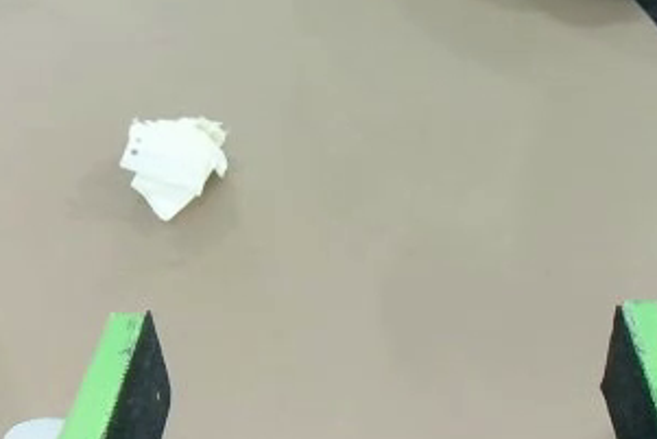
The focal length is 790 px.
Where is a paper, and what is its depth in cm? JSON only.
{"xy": [171, 156], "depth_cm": 48.2}
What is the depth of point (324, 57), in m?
0.572
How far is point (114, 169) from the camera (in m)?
0.510
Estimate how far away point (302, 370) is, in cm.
45.5
